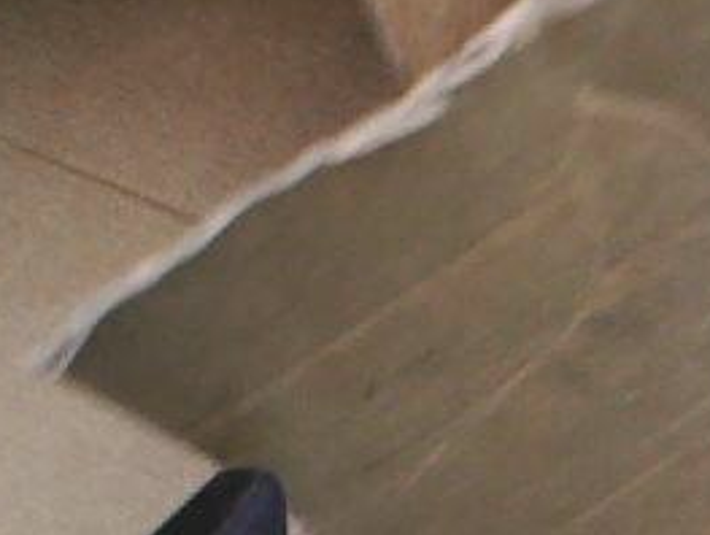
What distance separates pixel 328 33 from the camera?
0.33m

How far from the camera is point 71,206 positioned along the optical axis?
33.8 cm

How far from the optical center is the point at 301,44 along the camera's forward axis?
1.074 feet

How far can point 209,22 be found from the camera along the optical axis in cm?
33.8

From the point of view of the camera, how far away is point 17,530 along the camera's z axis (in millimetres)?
316

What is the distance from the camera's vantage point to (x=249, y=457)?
13.2 cm

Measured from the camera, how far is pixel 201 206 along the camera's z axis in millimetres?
325

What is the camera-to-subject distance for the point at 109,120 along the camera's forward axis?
0.34m
